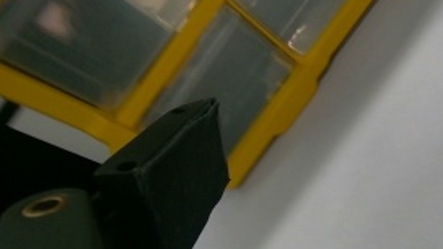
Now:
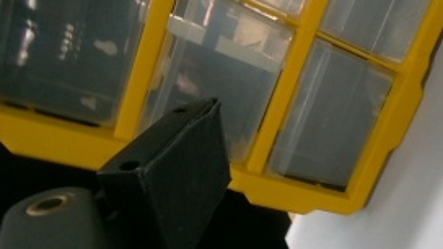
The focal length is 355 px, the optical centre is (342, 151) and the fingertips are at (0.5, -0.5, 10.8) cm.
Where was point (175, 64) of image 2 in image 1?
out of view
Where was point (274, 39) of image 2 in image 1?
out of view
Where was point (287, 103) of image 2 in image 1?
[179, 62]
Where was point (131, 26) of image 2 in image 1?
out of view
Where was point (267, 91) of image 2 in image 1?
[158, 45]
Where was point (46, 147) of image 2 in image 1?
out of view
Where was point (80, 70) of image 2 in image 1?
out of view
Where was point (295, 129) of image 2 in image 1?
[184, 89]
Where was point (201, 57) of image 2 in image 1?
out of view
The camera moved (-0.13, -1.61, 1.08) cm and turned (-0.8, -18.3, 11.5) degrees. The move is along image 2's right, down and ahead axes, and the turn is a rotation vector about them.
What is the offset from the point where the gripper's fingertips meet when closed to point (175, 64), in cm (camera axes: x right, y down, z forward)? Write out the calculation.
Match in image 1: out of view, so can't triangulate
Depth by eye ≈ 24.1 cm
Right of the camera = (x - centre x) * depth / focal length = (175 - 342) * 24.1 / 355 = -11.3 cm
Down from the camera = (y - centre y) * depth / focal length = (64 - 151) * 24.1 / 355 = -5.9 cm
Offset = (right, down, depth) - fingertips = (-11.3, -5.9, 24.1) - (0.5, -0.5, 10.8) = (-11.8, -5.4, 13.3) cm
Between the fingers? no
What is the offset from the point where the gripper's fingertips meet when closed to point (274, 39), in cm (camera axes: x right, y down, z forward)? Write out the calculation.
Match in image 1: out of view, so can't triangulate
Depth by eye ≈ 25.8 cm
Right of the camera = (x - centre x) * depth / focal length = (274 - 342) * 25.8 / 355 = -4.9 cm
Down from the camera = (y - centre y) * depth / focal length = (39 - 151) * 25.8 / 355 = -8.1 cm
Offset = (right, down, depth) - fingertips = (-4.9, -8.1, 25.8) - (0.5, -0.5, 10.8) = (-5.4, -7.6, 15.0) cm
Between the fingers? no
